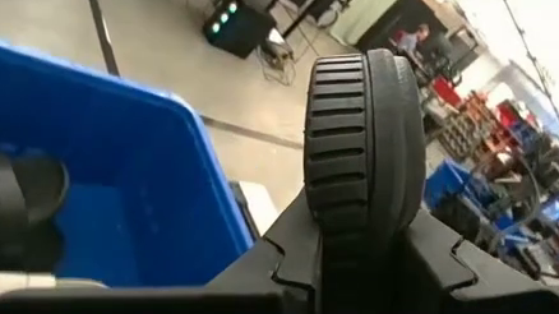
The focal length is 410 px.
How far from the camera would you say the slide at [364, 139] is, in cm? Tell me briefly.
Looking through the camera, the slide at [364, 139] is about 8.6 cm away.

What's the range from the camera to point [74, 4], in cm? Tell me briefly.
Point [74, 4] appears at a camera distance of 265.3 cm.

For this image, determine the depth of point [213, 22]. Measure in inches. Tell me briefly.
Point [213, 22] lies at roughly 141.6 in from the camera.

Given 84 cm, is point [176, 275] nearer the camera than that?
yes

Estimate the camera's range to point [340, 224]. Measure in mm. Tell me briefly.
The estimated depth of point [340, 224] from the camera is 82 mm.

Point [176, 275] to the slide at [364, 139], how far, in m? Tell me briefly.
The distance from point [176, 275] to the slide at [364, 139] is 0.547 m.

